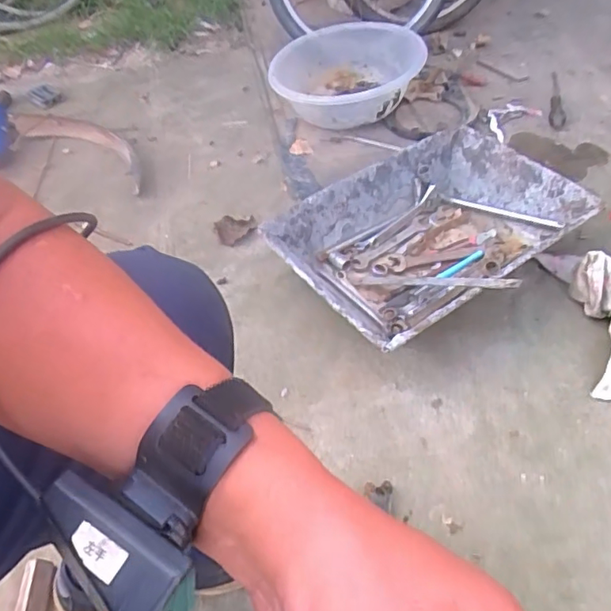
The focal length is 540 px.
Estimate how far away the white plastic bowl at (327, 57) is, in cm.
124.5
